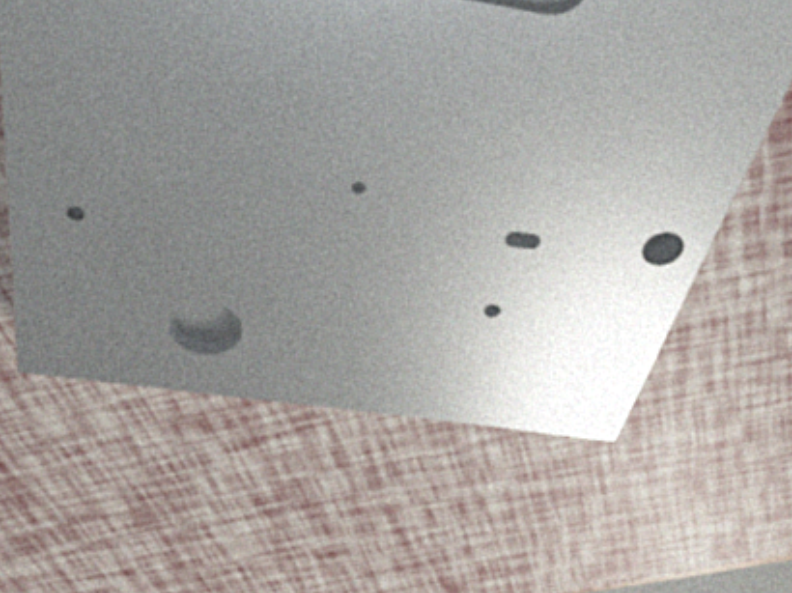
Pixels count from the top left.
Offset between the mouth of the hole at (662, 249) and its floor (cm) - 1.1 centimetres
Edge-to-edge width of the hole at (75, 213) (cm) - 0.5 centimetres
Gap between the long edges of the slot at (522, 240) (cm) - 0.6 centimetres
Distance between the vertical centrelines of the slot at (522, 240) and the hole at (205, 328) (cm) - 10.2 centimetres
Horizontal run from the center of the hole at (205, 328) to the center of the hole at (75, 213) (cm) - 5.4 centimetres
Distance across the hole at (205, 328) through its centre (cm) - 2.3 centimetres
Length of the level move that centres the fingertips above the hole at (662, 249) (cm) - 13.8 centimetres
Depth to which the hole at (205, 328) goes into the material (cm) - 0.6 centimetres
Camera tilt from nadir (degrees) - 40°
